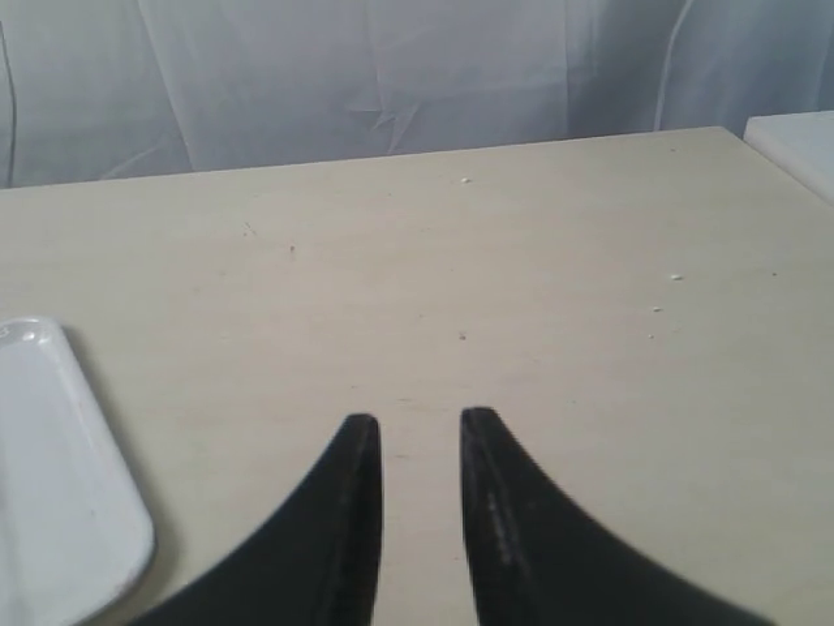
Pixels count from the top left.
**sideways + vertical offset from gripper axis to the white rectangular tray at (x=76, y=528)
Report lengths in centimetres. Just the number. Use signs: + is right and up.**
-15.6, -13.4

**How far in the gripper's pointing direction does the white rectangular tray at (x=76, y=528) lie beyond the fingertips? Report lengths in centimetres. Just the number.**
14.2

